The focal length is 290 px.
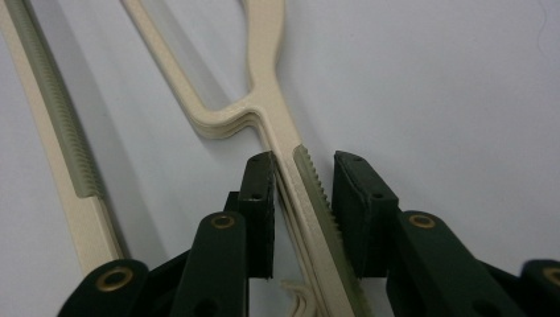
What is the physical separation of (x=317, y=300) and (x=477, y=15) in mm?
147

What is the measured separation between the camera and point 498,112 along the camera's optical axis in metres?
0.118

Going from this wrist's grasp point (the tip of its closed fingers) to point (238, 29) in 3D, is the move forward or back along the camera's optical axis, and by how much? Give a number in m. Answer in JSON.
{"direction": "forward", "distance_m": 0.028}

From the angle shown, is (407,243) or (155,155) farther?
(155,155)

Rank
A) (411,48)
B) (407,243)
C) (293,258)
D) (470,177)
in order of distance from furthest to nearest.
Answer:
(411,48) > (470,177) > (293,258) > (407,243)

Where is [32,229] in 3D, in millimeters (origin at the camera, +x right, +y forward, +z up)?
(-97, 112, -28)

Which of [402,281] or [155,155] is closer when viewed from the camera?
[402,281]

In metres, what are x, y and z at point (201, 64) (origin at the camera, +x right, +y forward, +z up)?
(-0.037, 0.135, 0.044)

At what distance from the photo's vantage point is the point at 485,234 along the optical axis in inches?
4.01

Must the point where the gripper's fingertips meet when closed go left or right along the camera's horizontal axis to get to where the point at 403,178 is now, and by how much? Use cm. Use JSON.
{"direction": "right", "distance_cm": 3.9}

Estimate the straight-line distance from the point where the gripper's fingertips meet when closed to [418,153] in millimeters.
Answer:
47

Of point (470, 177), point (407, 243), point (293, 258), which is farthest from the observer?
point (470, 177)

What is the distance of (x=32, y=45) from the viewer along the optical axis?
127 mm

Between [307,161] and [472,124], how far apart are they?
0.252 feet

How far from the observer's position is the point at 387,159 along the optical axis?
0.114m

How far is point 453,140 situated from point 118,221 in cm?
12.8

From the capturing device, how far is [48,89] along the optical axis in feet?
0.362

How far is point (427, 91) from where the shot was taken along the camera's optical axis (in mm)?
123

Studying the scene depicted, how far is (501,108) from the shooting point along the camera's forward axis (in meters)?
0.118

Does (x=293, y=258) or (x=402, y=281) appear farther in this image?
(x=293, y=258)

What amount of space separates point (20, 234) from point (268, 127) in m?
0.107

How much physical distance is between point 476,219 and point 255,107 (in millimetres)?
89

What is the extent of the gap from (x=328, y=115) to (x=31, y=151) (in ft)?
0.412

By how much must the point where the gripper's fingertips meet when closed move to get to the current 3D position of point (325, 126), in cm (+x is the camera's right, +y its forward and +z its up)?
(1.0, 0.8, 2.0)

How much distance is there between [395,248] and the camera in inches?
2.71

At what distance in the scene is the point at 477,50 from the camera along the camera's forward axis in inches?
5.07

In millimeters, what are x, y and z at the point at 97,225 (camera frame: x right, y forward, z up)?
(-56, 87, -20)
